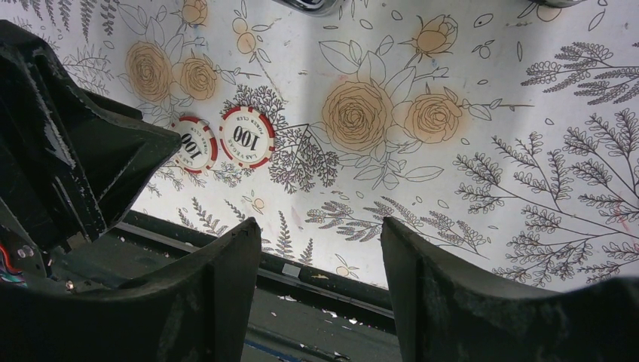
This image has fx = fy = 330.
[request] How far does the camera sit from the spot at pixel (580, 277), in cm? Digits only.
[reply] 17.2
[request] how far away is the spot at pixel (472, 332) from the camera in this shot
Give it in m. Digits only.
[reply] 0.060
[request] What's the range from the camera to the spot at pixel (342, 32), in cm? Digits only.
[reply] 17.1
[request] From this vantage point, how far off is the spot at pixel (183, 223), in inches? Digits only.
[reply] 10.1
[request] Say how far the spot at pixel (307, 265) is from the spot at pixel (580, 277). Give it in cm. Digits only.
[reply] 16.0
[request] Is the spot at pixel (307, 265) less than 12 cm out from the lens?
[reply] no
